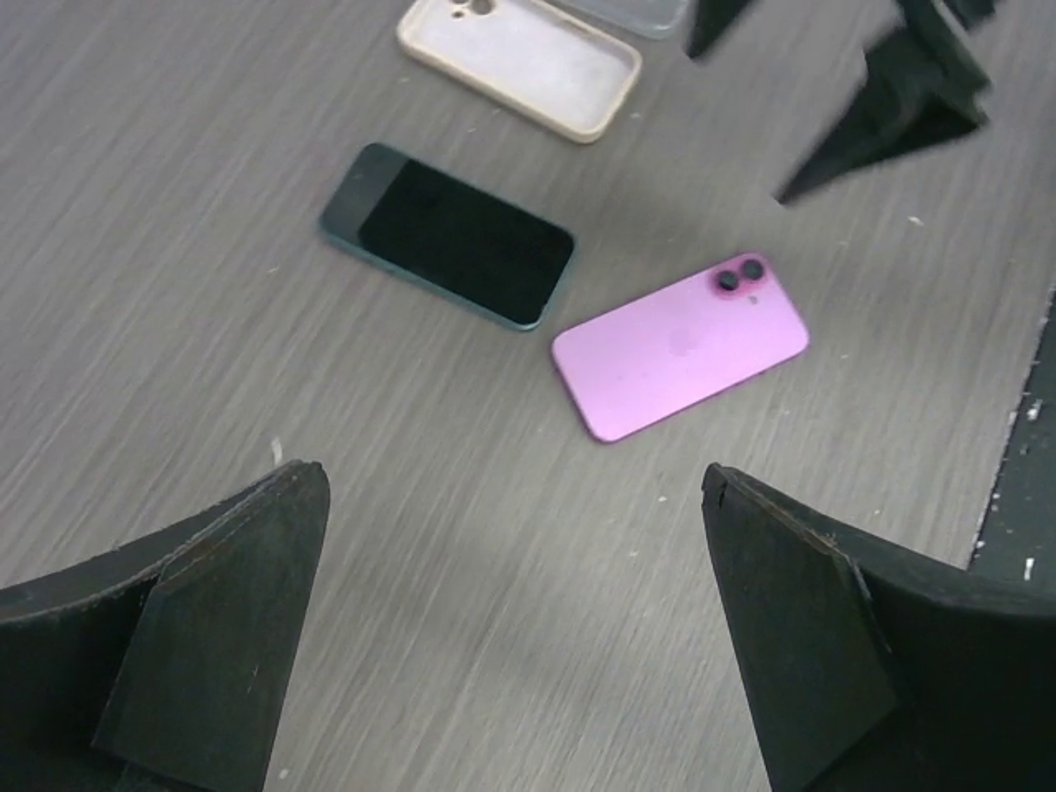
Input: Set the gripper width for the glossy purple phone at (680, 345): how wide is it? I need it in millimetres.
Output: Approximately 70 mm.
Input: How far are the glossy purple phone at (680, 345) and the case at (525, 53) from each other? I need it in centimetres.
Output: Approximately 22.3 cm.
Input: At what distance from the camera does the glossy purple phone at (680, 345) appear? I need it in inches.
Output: Approximately 14.9 in.
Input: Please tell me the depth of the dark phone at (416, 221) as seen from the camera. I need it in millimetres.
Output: Approximately 386 mm.
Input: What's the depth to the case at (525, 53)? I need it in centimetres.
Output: Approximately 42.8 cm.
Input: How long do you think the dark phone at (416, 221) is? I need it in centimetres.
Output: Approximately 14.3 cm.
